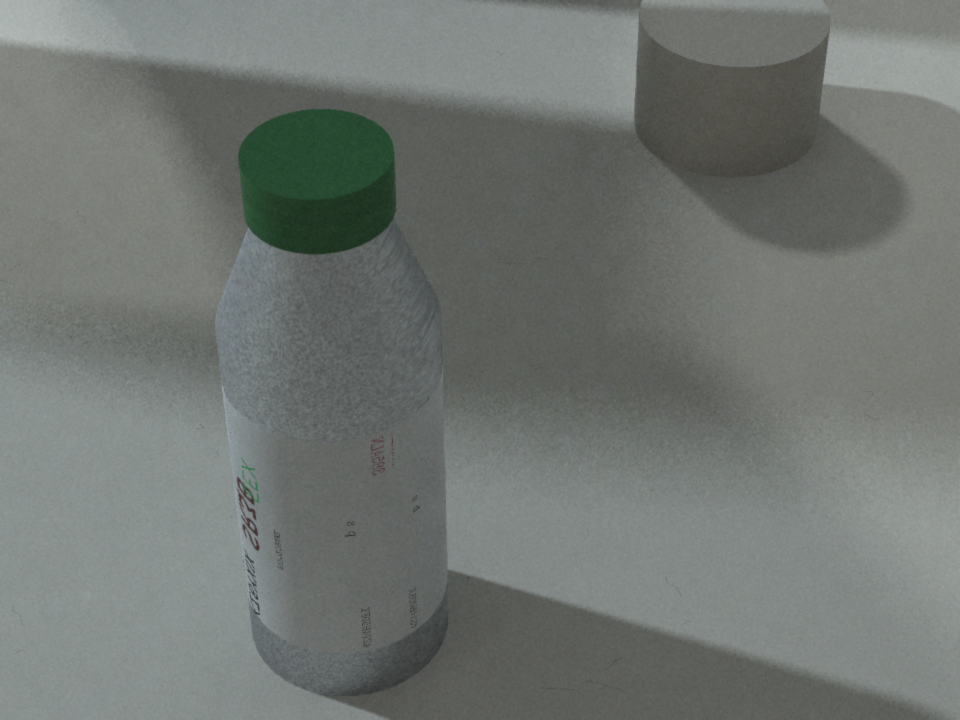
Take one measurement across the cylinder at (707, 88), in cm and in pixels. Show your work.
Actual size ≈ 5.6 cm
Opposite edges: (635, 88), (821, 88)
Size in pixels = 821 − 635 = 186 px
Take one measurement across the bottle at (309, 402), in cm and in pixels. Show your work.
Actual size ≈ 4.5 cm
Opposite edges: (224, 406), (442, 398)
Size in pixels = √((442 − 224)² + (406 − 398)²) = 218 px
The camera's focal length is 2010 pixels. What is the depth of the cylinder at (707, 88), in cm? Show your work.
Depth = focal length × actual size / size in pixels = 2010 × 5.6 / 186 = 60.5 cm
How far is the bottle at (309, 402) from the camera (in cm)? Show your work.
Depth = focal length × actual size / size in pixels = 2010 × 4.5 / 218 = 41.5 cm
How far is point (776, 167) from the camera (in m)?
0.609
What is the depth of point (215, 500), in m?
0.505
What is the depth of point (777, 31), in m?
0.595
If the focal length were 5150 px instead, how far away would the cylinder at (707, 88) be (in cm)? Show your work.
Depth = focal length × actual size / size in pixels = 5150 × 5.6 / 186 = 155.1 cm
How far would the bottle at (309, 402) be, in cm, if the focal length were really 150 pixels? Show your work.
Depth = focal length × actual size / size in pixels = 150 × 4.5 / 218 = 3.1 cm
